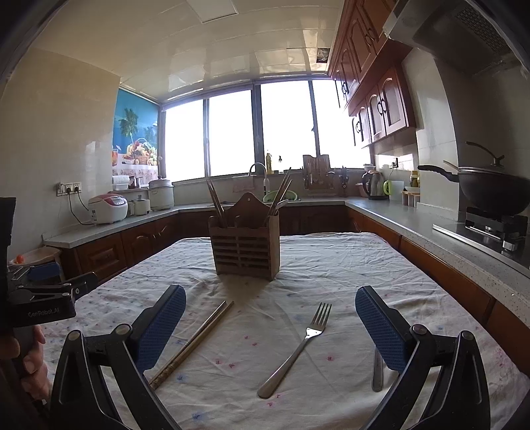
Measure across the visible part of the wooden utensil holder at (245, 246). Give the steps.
Real span ≈ 19.2 cm
Opposite edges: (244, 193), (244, 276)
Apparent span = 276 - 193 = 83 px
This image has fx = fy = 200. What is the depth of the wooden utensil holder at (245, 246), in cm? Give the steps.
Distance from the camera = focal length * real span / apparent span = 200 * 19.2 / 83 = 46.3 cm
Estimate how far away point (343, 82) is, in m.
1.47
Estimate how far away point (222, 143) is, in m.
2.31
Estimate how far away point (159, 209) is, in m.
1.77
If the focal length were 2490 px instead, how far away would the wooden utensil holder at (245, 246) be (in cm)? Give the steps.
Distance from the camera = focal length * real span / apparent span = 2490 * 19.2 / 83 = 576.0 cm
